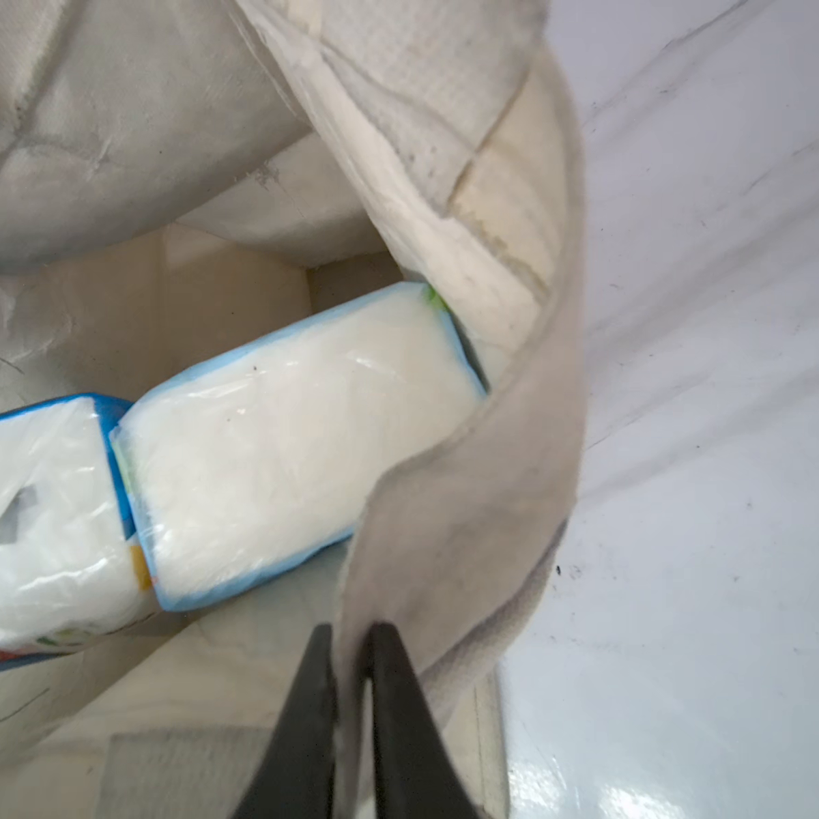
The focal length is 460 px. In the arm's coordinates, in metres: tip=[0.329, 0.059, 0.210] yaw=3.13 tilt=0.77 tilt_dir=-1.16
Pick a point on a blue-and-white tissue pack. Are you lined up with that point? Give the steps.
Blue-and-white tissue pack: at (255, 448)
Going straight down, the gripper lands at: (355, 653)
Gap right in the image: about -0.031 m
Gap up in the image: about 0.042 m
Image right, in the arm's axes = (cos(yaw), sin(yaw)) = (cos(3.13), sin(3.13)) = (-1.000, 0.012)
Image up, in the arm's axes = (-sin(yaw), cos(yaw)) = (-0.012, -1.000)
Move = gap right * image right + gap up * image up = -0.031 * (-1.000, 0.012) + 0.042 * (-0.012, -1.000) = (0.030, -0.042) m
Target = tip + move = (0.329, 0.059) + (0.030, -0.042) = (0.359, 0.017) m
Distance to move = sqrt(0.030^2 + (-0.042)^2) = 0.052 m
Lined up (within 0.02 m)? 0.052 >= 0.02, so no
